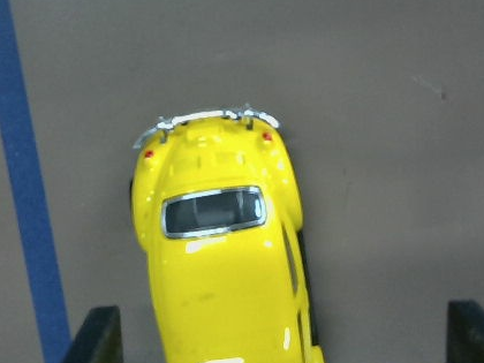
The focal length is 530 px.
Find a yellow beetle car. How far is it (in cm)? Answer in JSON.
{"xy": [217, 209], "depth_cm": 13.2}
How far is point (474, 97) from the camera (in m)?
0.16
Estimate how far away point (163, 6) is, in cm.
15.9
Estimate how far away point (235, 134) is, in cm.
14.4
